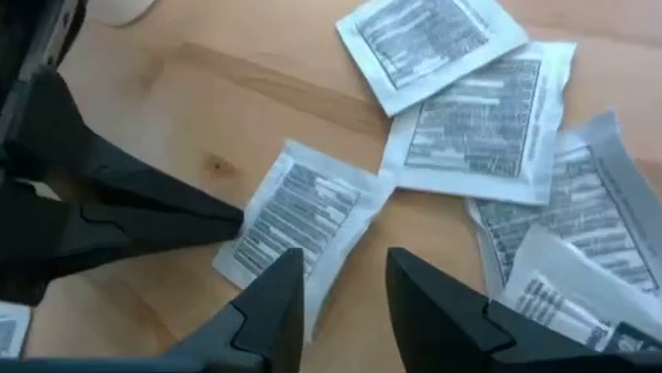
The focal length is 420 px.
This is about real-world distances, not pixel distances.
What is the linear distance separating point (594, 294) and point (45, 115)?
0.518ft

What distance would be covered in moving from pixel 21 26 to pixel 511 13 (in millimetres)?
163

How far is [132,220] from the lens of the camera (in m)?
0.133

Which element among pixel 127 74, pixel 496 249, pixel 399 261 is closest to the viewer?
pixel 399 261

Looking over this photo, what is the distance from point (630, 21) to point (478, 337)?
12.0cm

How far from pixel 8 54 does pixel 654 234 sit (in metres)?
0.190

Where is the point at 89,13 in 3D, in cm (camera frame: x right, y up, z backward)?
(-14.0, 10.0, -24.0)

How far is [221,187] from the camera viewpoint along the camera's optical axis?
168 millimetres

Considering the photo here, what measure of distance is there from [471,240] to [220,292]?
89 millimetres

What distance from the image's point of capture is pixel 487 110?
5.26 inches

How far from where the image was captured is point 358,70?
16.3 cm

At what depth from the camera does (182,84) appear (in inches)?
7.91

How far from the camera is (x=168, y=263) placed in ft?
0.540

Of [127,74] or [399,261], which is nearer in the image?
[399,261]

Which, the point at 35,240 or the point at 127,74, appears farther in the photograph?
the point at 127,74

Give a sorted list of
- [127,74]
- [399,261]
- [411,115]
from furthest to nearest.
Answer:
[127,74] → [411,115] → [399,261]

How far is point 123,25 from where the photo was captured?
0.793 feet

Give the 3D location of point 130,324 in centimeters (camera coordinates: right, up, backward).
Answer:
(-7.9, -5.4, -16.1)

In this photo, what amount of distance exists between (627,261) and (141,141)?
0.192 meters

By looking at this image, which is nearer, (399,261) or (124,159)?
(399,261)

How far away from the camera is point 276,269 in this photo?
9.0cm

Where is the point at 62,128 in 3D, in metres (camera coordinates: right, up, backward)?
(-0.083, 0.018, -0.126)

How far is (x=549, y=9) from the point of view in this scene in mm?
142
